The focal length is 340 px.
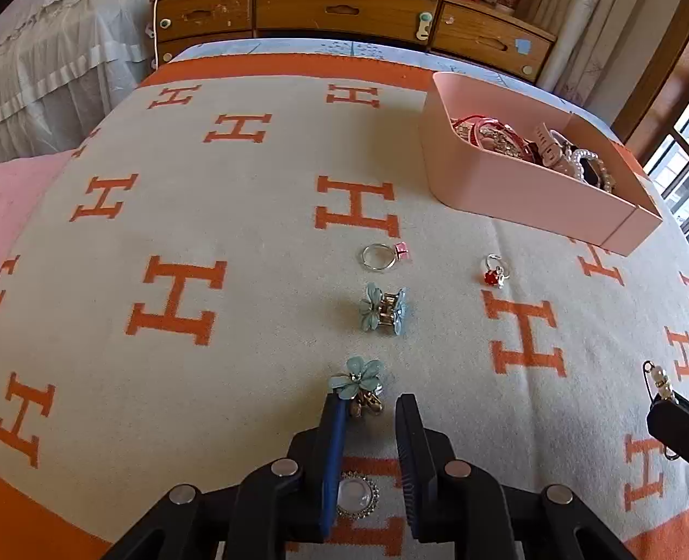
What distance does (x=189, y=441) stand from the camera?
11.1 cm

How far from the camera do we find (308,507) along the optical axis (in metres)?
0.065

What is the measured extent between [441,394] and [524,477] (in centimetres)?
5.5

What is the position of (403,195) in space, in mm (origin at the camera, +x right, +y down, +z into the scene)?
(35, -51, 195)

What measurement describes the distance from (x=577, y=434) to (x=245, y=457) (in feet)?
0.504

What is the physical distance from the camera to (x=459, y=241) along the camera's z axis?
17.9 cm

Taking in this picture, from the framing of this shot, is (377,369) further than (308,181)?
No

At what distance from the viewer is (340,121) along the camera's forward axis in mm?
239

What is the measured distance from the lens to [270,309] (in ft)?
0.480

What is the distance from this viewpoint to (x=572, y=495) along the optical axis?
5.3cm

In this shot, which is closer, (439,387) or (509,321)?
(439,387)

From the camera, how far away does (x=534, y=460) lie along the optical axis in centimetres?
11.4

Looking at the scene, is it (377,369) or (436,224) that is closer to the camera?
(377,369)

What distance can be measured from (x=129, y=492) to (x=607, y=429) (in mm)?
231

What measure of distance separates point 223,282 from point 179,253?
0.110 ft

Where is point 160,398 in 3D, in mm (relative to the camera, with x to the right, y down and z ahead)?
(-78, 47, 119)

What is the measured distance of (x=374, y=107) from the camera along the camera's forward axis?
0.259 meters

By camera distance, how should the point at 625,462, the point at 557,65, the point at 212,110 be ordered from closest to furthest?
the point at 625,462 → the point at 212,110 → the point at 557,65

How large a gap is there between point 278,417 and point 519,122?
0.988 feet

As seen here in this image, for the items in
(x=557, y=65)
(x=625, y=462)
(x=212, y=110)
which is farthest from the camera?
(x=557, y=65)

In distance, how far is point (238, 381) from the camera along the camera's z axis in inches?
4.99

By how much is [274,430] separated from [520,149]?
255 millimetres

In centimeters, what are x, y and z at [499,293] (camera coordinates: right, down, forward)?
(8.1, 0.5, 16.2)
